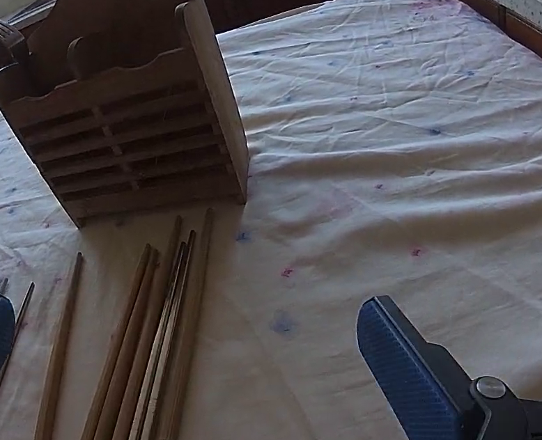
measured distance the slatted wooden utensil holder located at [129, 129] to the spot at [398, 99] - 0.224 metres.
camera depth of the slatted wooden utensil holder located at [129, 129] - 0.258 metres.
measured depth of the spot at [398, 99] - 0.347 metres.
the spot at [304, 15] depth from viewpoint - 0.532 metres.
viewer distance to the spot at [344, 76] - 0.393 metres.
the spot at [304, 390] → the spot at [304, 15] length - 0.491 metres.
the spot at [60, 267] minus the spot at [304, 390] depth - 0.095 metres.
